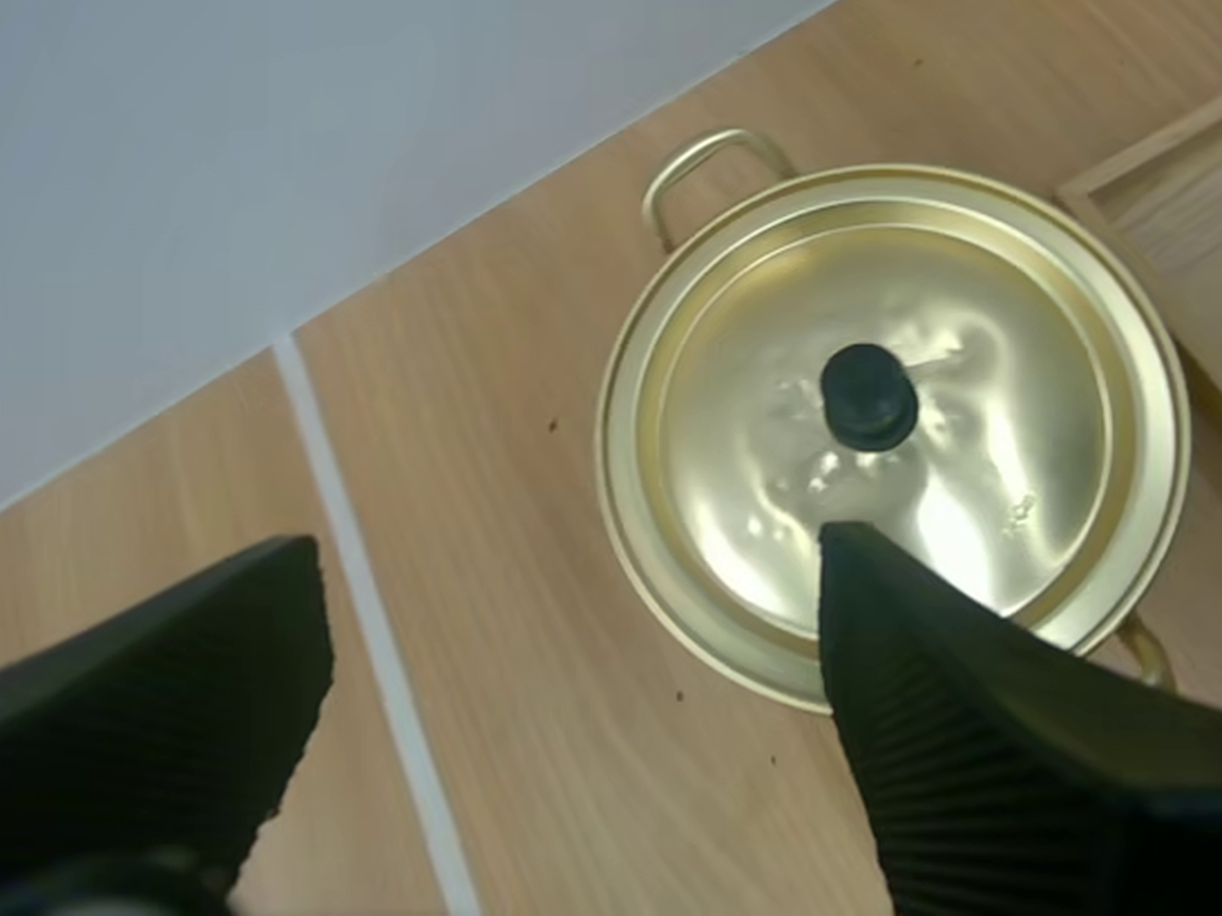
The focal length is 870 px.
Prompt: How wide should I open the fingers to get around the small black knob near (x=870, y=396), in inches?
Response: 1.0 inches.

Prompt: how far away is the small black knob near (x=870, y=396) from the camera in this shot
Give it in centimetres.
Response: 23.1 centimetres.

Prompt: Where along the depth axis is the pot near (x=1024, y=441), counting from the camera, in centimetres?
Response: 24.4 centimetres.

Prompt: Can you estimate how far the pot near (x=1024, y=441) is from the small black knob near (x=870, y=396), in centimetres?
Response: 5.0 centimetres.

